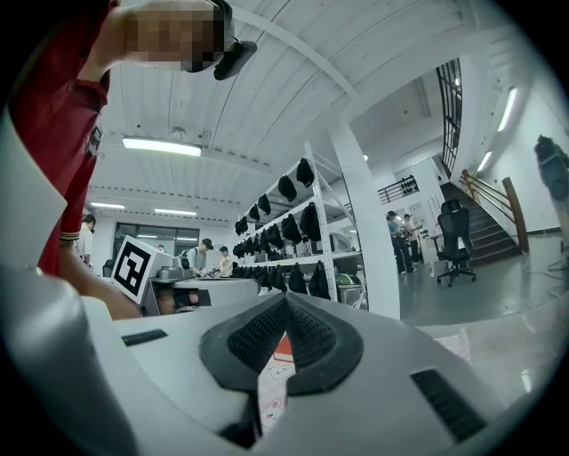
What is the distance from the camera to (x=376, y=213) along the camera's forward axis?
105.9cm

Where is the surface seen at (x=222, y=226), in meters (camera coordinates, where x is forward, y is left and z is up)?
(4.896, 2.427, 0.024)

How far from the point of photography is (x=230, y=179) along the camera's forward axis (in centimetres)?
286.5

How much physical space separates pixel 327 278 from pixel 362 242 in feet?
1.75

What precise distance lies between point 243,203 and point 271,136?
260.2cm

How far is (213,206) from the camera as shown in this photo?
12.091 feet

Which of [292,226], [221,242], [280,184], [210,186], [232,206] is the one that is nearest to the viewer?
[292,226]

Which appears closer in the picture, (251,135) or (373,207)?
(373,207)

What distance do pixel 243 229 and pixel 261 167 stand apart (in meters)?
1.21

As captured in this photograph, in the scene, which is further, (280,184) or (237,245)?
(237,245)

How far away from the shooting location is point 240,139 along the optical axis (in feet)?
6.10

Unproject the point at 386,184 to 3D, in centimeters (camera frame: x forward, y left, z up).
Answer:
(520.2, -462.8, 195.6)

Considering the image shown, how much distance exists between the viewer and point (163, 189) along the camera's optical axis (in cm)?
268.9

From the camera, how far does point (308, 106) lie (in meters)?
1.42

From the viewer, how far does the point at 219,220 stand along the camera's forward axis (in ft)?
16.02

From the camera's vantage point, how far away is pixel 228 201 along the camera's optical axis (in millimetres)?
3867

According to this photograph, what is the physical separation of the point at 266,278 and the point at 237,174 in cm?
232.3
